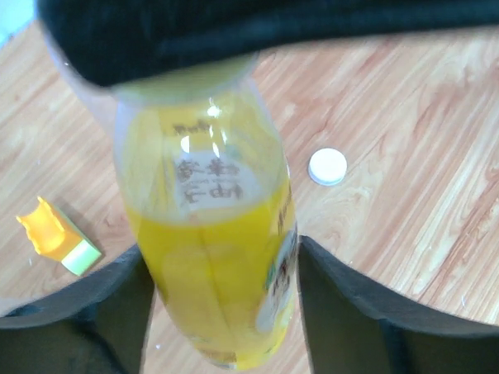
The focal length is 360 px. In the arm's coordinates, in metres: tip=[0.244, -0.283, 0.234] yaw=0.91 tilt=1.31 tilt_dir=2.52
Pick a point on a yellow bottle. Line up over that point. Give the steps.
Yellow bottle: at (214, 248)
Spot straight below the gripper: (228, 243)
Gap right in the image ≈ 0.004 m
Gap up in the image ≈ -0.018 m
Image right, in the arm's axes = (cos(yaw), sin(yaw)) = (cos(0.91), sin(0.91)) = (0.614, 0.790)
Image up, in the arm's axes = (-sin(yaw), cos(yaw)) = (-0.790, 0.614)
Move = gap right · image right + gap up · image up = 0.004 · (0.614, 0.790) + (-0.018) · (-0.790, 0.614) = (0.017, -0.008) m
Target = tip + move = (0.244, -0.283) + (0.017, -0.008) = (0.261, -0.291) m
Length of the move = √(0.017² + (-0.008)²) = 0.019 m
Lined up to begin with (within 0.02 m)? 0.019 < 0.02, so yes
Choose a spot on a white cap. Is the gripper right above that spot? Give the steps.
White cap: at (327, 165)
Spot straight below the gripper: (228, 243)
Gap right in the image ≈ 0.076 m
Gap up in the image ≈ 0.147 m
Image right, in the arm's axes = (cos(yaw), sin(yaw)) = (cos(0.91), sin(0.91)) = (0.614, 0.790)
Image up, in the arm's axes = (-sin(yaw), cos(yaw)) = (-0.790, 0.614)
Move = gap right · image right + gap up · image up = 0.076 · (0.614, 0.790) + 0.147 · (-0.790, 0.614) = (-0.069, 0.150) m
Target = tip + move = (0.244, -0.283) + (-0.069, 0.150) = (0.175, -0.133) m
Length of the move = √((-0.069)² + 0.150²) = 0.165 m
Lined up (within 0.02 m)? 0.165 ≥ 0.02, so no
